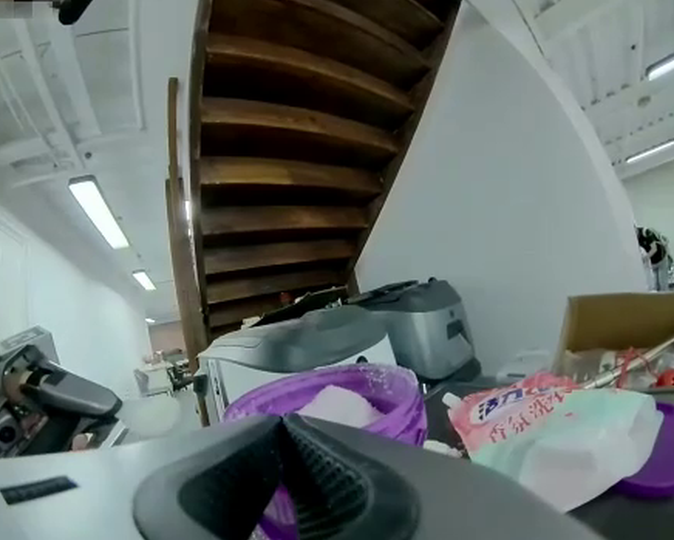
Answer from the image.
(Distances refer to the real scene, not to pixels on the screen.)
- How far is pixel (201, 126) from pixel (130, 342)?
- approx 3.88 metres
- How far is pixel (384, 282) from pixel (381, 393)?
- approx 1.54 metres
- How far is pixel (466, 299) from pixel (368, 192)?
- approx 0.89 metres
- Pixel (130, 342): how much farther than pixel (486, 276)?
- 1.61 metres, approximately.
